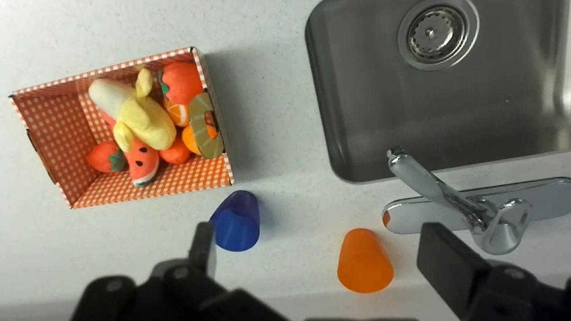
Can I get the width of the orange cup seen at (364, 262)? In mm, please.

about 73 millimetres

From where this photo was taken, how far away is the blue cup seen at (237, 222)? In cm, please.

about 62.5 centimetres

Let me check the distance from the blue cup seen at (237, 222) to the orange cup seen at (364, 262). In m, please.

about 0.207 metres

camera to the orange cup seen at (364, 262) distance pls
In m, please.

about 0.538 metres

